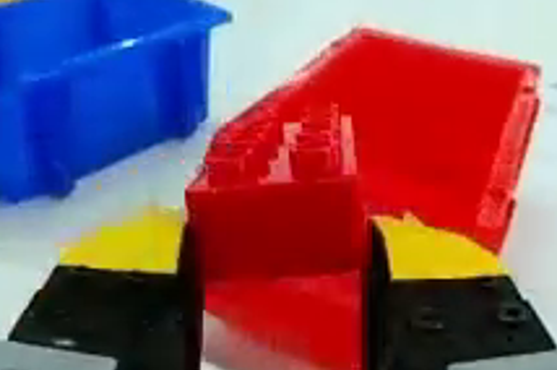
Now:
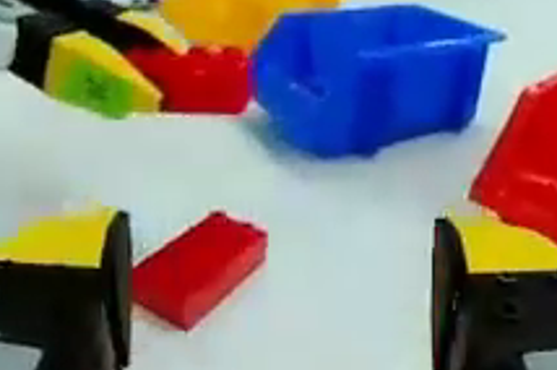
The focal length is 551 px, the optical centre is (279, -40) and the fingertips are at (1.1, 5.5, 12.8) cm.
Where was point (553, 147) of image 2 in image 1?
[290, 169]
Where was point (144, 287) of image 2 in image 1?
out of view
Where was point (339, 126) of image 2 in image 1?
[17, 163]
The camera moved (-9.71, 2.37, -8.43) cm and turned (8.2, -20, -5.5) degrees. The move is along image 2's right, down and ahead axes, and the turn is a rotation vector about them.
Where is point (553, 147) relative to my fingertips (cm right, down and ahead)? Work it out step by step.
In image 1: (290, 169)
Lens distortion: too large to triangulate
Estimated depth ~ 30.6 cm
Right of the camera ~ 17.5 cm
Down from the camera ~ 11.9 cm
Offset = (right, down, depth) - fingertips = (17.5, 11.9, 30.6) - (1.1, 5.5, 12.8) = (16.4, 6.4, 17.8) cm
Would closing now pinch that exact spot? no
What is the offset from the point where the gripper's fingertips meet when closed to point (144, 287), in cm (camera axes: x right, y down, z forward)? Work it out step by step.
In image 1: out of view, so can't triangulate
Estimated depth ~ 19.5 cm
Right of the camera ~ -5.6 cm
Down from the camera ~ 13.6 cm
Offset = (right, down, depth) - fingertips = (-5.6, 13.6, 19.5) - (1.1, 5.5, 12.8) = (-6.7, 8.1, 6.7) cm
Would closing now pinch that exact spot? no
